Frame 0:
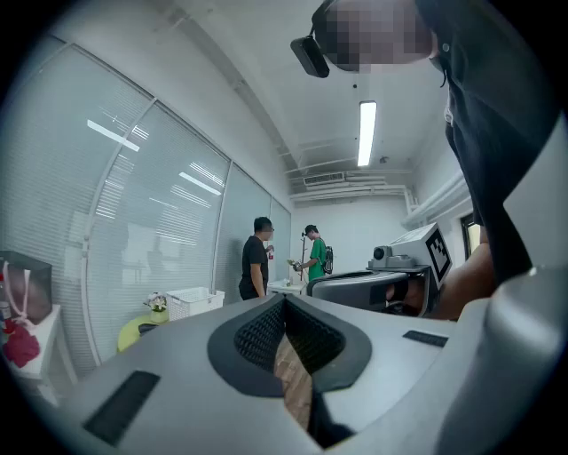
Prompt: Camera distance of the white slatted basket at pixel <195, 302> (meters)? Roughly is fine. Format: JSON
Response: {"estimate_m": 0.6}

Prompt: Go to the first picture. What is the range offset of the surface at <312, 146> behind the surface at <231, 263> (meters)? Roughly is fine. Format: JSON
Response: {"estimate_m": 1.0}

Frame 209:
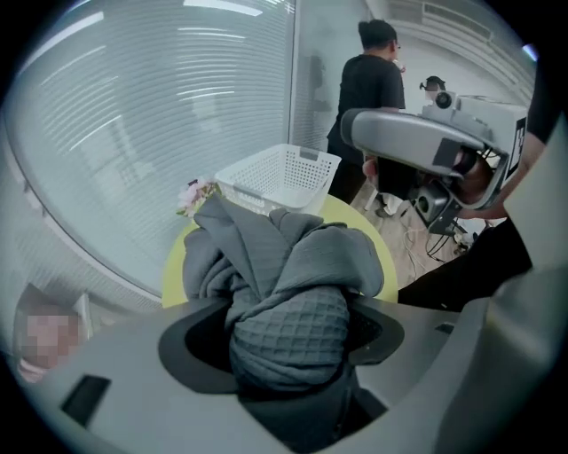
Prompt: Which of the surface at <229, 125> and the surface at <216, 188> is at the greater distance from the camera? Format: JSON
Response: {"estimate": "surface at <229, 125>"}

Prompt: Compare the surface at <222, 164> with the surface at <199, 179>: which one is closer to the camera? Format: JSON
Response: {"estimate": "surface at <199, 179>"}

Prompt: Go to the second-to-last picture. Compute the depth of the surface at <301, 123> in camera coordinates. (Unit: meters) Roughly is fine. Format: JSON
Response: {"estimate_m": 2.1}

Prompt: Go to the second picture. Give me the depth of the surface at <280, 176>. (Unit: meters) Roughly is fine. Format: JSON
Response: {"estimate_m": 0.6}

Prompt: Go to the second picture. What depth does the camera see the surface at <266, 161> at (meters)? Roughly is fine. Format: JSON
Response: {"estimate_m": 0.5}

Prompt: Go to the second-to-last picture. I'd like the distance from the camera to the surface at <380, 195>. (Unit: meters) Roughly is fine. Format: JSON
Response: {"estimate_m": 2.9}

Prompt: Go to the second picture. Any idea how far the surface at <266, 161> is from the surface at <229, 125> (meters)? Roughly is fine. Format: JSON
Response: {"estimate_m": 0.2}

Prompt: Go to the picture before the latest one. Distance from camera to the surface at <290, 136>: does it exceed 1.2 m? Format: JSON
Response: {"estimate": true}

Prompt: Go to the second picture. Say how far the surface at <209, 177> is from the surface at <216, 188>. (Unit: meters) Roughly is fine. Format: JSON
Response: {"estimate_m": 0.2}

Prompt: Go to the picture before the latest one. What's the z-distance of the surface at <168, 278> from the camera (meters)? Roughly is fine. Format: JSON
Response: {"estimate_m": 0.8}

